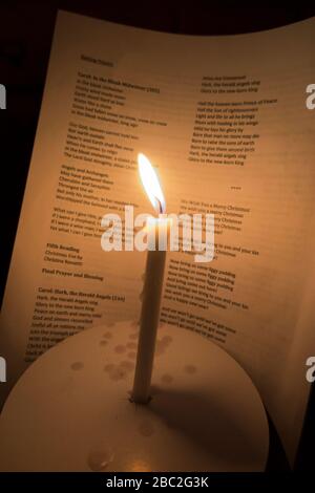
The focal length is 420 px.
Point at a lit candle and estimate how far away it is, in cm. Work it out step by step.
Position in the image: (150, 282)
Endpoints: (144, 402), (148, 161)
Size in the image = sqrt((148 - 144)**2 + (402 - 161)**2) = 241 px
Physical size ~ 13.4 cm
Distance from the camera = focal length * physical size / size in the image = 420 * 13.4 / 241 = 23.4 cm
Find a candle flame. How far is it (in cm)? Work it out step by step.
Position in the image: (151, 184)
Endpoints: (140, 153), (162, 213)
Size in the image = sqrt((162 - 140)**2 + (213 - 153)**2) = 64 px
Physical size ~ 3.8 cm
Distance from the camera = focal length * physical size / size in the image = 420 * 3.8 / 64 = 24.9 cm
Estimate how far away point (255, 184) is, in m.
0.324
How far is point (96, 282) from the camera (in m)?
0.343
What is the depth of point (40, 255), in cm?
33.6
